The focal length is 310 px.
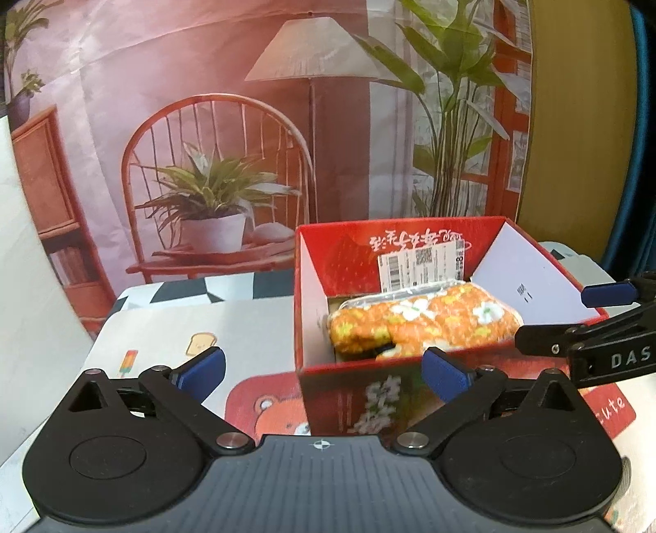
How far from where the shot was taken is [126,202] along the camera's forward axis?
0.526 metres

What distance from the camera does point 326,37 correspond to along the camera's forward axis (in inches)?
15.91

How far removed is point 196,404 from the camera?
72 mm

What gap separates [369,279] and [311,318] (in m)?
0.155

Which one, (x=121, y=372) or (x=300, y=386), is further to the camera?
(x=121, y=372)

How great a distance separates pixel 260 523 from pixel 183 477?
0.018m

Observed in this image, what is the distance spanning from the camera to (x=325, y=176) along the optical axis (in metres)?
0.555

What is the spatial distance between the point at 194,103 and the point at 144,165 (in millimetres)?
155

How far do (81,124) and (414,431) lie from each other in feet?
2.316

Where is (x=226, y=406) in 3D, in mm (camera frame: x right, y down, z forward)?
(-104, 141, 297)

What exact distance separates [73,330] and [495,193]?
1220mm

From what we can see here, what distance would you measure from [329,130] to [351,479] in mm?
545

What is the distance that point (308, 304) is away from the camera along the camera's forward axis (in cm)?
27.5

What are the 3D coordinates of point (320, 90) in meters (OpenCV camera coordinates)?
(-0.004, -0.320, 0.461)

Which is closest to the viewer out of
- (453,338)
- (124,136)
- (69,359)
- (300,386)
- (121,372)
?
(300,386)

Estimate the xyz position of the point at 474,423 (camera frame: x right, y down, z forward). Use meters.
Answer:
(0.038, 0.037, 0.064)

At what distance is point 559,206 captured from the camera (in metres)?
0.546

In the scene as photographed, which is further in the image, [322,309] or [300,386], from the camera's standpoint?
[322,309]

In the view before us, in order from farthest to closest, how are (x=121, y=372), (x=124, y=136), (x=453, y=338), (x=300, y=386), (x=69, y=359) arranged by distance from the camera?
(x=69, y=359)
(x=124, y=136)
(x=121, y=372)
(x=453, y=338)
(x=300, y=386)

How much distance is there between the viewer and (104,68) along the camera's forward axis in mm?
364

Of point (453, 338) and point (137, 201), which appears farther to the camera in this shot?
point (137, 201)

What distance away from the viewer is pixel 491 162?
54.8 centimetres

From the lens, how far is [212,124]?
1.546 feet
